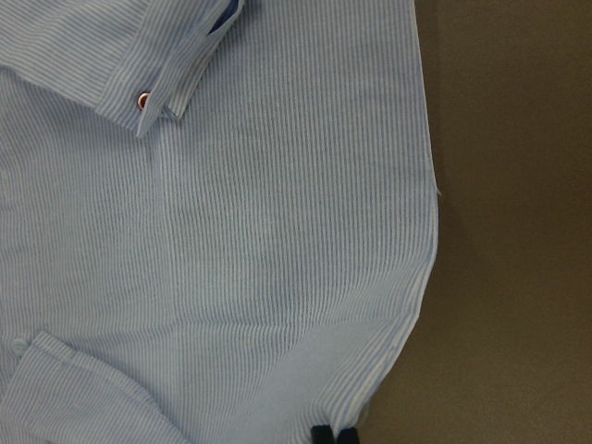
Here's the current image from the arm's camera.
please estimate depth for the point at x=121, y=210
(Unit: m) 0.263 m.
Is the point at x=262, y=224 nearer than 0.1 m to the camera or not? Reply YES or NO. NO.
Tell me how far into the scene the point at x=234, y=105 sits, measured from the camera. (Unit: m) 0.244 m.
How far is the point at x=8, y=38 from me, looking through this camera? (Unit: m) 0.255 m.
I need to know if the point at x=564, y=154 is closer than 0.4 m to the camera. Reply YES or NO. YES.
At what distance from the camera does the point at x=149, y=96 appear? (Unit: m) 0.236 m.
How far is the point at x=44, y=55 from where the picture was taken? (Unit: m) 0.235 m.
